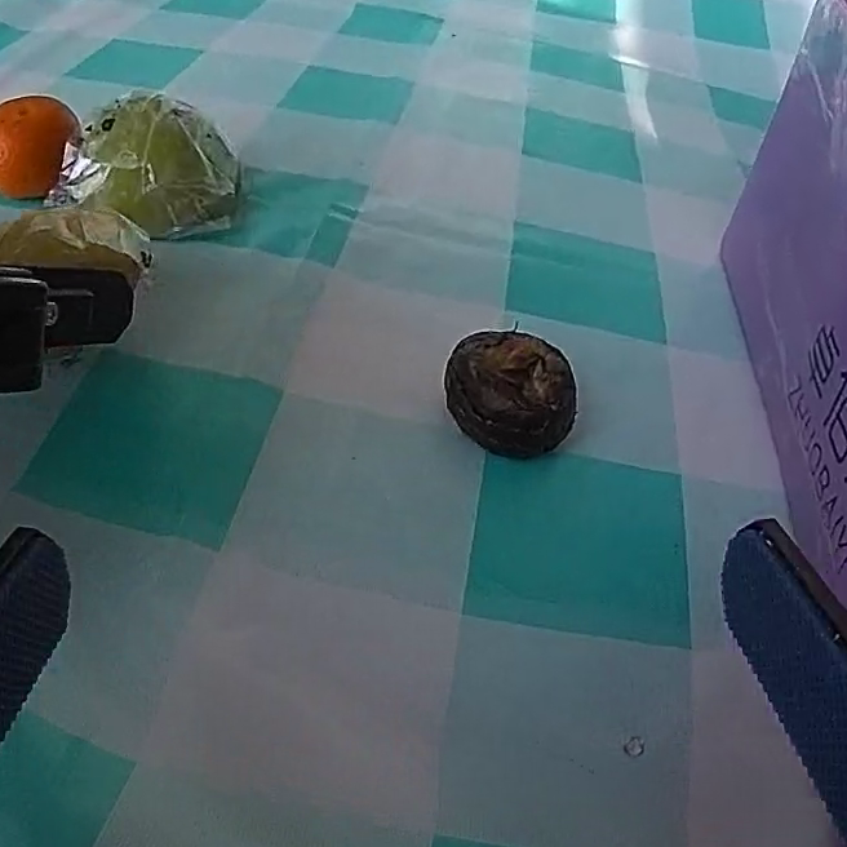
- how wide the dark brown fruit @ column 510, row 390 is? No need to be exact.
- Something like 3 centimetres.
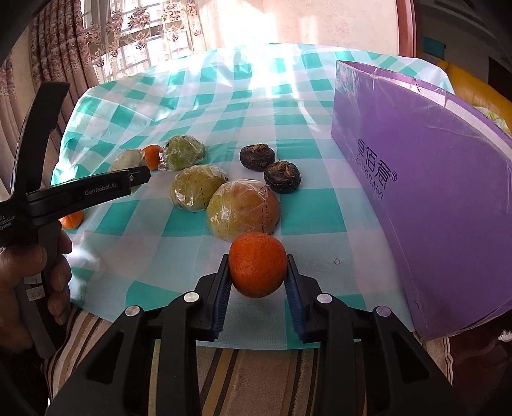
- how wide the small orange @ column 256, row 259 is? No need to be exact.
- Something like 3 centimetres.
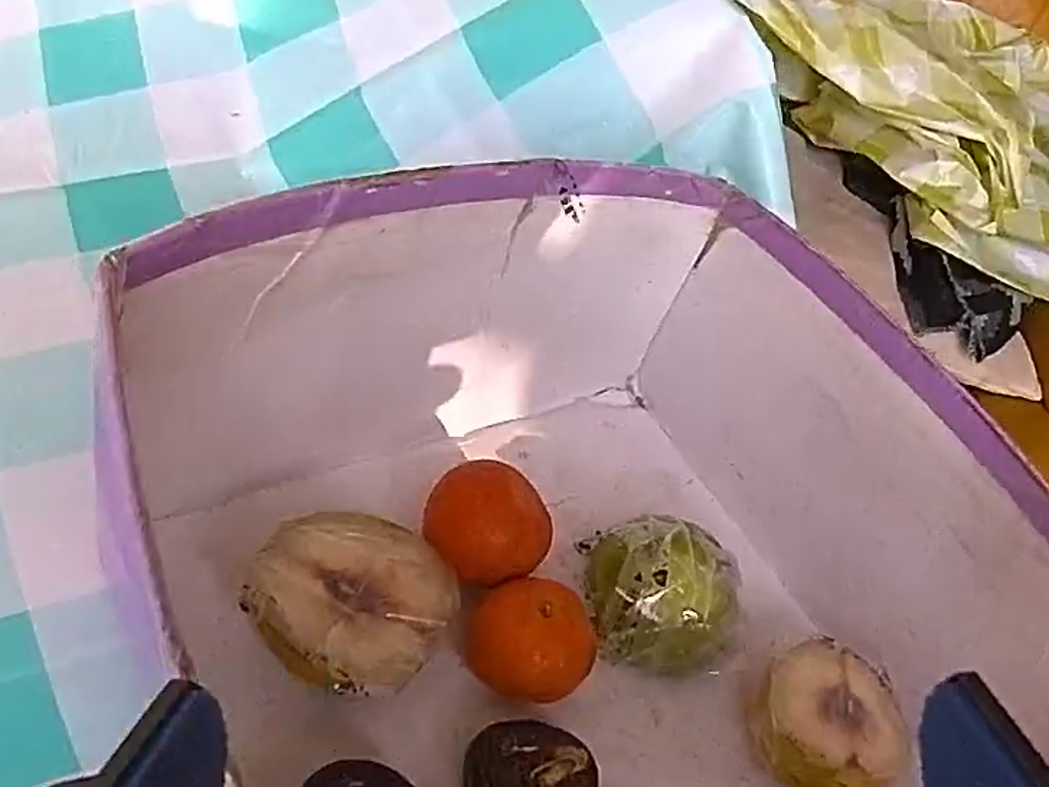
- how wide the small round orange fruit @ column 526, row 632 is? No need to be exact.
- Something like 4 centimetres.
